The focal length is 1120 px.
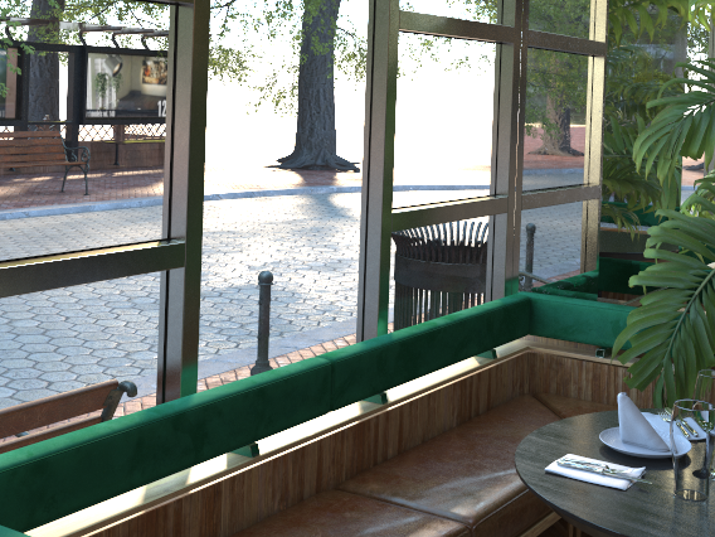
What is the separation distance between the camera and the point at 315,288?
3640 mm

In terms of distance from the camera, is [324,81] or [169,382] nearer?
[169,382]

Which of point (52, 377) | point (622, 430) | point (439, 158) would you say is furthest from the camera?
point (439, 158)

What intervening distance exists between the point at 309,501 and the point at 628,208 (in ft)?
6.88

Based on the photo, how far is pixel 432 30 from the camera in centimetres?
395

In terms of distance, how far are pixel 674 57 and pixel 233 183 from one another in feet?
8.74

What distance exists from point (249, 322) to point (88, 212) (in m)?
0.74

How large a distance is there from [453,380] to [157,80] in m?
1.70

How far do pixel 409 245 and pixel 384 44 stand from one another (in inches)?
30.4

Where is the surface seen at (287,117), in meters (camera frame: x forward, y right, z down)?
(3.41, -0.21, -0.46)

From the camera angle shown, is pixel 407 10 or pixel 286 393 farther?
pixel 407 10

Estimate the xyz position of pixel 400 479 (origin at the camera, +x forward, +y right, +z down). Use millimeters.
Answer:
(3515, 135, 630)

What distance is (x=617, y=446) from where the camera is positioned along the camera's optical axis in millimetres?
2948

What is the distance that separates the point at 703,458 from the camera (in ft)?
8.41

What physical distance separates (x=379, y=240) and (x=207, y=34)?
1.12 metres

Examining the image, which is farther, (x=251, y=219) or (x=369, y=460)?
(x=369, y=460)

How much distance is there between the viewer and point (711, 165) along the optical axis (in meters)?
7.11

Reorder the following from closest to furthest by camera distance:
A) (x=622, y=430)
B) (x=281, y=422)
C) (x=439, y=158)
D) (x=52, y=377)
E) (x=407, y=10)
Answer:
(x=52, y=377), (x=622, y=430), (x=281, y=422), (x=407, y=10), (x=439, y=158)

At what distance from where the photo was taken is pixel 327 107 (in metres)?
3.57

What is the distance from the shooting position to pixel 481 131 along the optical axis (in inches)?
176

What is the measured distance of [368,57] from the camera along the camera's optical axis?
12.2ft

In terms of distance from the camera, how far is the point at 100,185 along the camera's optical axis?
9.23ft

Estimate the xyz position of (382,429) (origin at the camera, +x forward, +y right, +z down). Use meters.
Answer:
(3.70, 0.08, 0.51)
